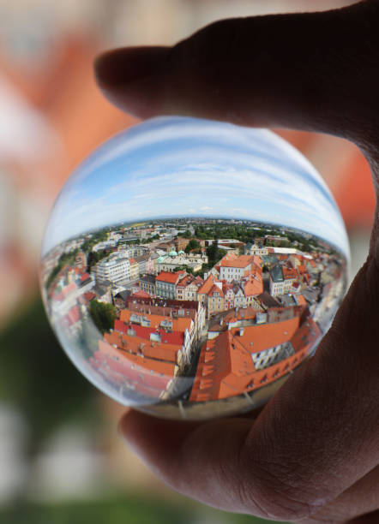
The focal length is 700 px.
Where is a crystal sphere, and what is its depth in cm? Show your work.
Location: (192, 265)
Edges: (69, 353), (321, 178)
Apparent span = sqrt((321 - 69)^2 + (353 - 178)^2) = 307 px
True span: about 5.4 cm
Distance from the camera = focal length * true span / apparent span = 700 * 5.4 / 307 = 12.3 cm
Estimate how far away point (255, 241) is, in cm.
11.8
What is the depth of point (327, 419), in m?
0.112
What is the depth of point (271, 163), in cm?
12.8
